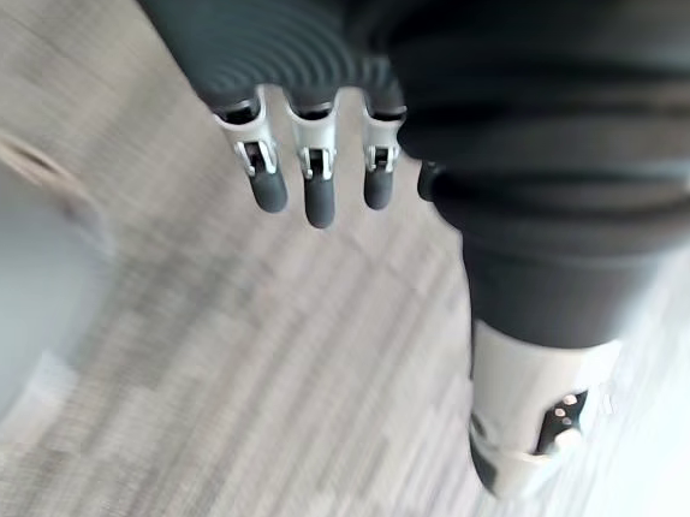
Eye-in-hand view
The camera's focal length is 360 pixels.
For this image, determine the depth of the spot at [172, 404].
556 mm.

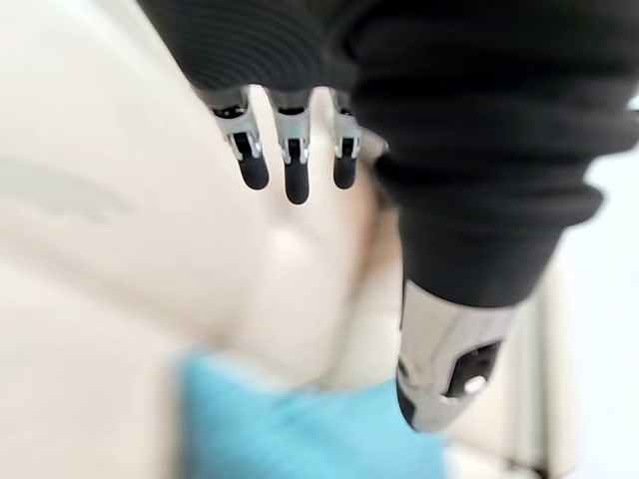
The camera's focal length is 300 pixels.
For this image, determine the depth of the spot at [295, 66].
87 mm.

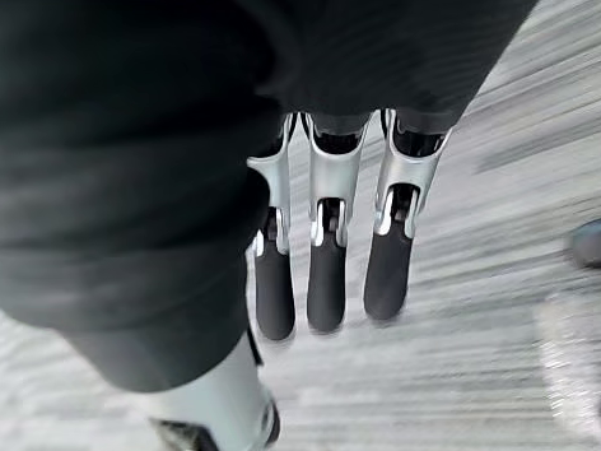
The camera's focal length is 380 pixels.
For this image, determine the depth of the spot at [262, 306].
138 mm.

